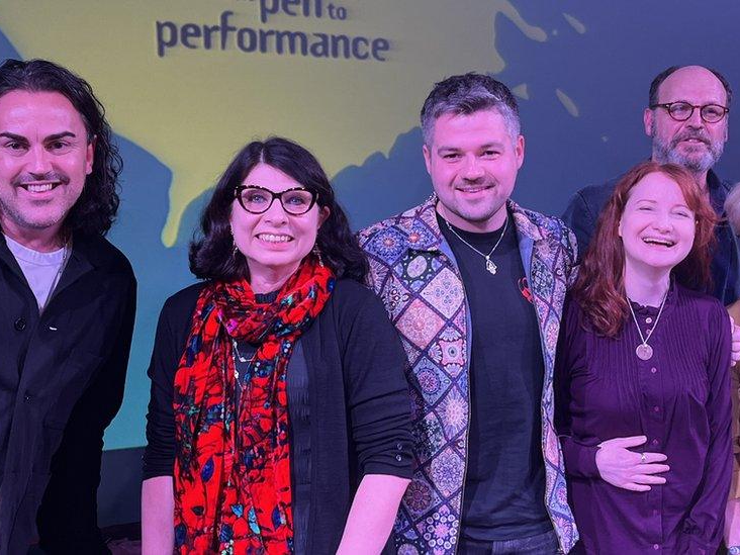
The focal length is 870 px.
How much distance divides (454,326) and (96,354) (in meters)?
0.95

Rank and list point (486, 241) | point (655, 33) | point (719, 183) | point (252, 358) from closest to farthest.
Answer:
point (252, 358)
point (486, 241)
point (719, 183)
point (655, 33)

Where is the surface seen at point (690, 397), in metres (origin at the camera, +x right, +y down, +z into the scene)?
(0.82, 0.31, 2.18)

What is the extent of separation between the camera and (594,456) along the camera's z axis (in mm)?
2213

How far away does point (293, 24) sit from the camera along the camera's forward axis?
373 cm

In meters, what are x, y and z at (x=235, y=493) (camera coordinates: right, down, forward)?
(-0.29, 0.46, 1.87)

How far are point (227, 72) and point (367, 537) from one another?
2.38 metres

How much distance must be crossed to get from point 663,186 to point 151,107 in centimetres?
214

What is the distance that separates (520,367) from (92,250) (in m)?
1.19

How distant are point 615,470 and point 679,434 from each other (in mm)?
196

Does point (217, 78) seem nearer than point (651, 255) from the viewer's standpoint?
No

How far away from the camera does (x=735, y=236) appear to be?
9.10 feet

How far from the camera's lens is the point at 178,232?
362cm

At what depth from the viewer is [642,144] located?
4.34 m

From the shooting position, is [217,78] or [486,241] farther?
[217,78]

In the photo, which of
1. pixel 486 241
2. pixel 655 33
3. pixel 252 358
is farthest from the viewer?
pixel 655 33

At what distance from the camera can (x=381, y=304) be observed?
199 centimetres

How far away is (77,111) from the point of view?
231 centimetres

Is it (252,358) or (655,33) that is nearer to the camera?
(252,358)

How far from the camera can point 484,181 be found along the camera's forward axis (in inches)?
87.3

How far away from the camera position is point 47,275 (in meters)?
2.27

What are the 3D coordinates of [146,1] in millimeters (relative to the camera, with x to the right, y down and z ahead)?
(-894, -1104, 3517)

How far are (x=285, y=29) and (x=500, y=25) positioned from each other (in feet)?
3.42
